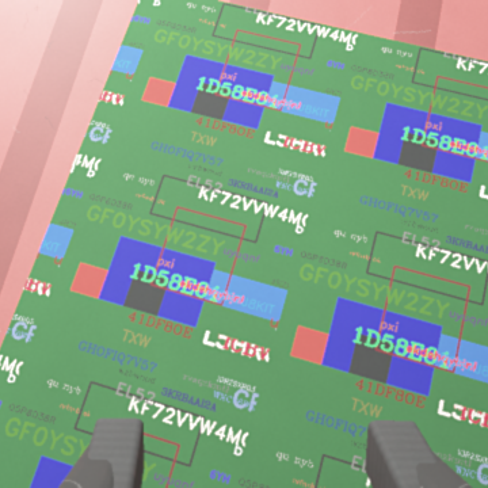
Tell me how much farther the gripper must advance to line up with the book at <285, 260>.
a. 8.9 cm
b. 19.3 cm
a
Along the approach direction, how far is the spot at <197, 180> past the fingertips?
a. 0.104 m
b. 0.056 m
a
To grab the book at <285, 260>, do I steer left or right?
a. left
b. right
b
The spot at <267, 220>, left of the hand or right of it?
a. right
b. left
a
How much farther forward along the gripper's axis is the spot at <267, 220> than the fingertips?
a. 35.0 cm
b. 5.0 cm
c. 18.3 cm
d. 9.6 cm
d
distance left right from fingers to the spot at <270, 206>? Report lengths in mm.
12 mm right
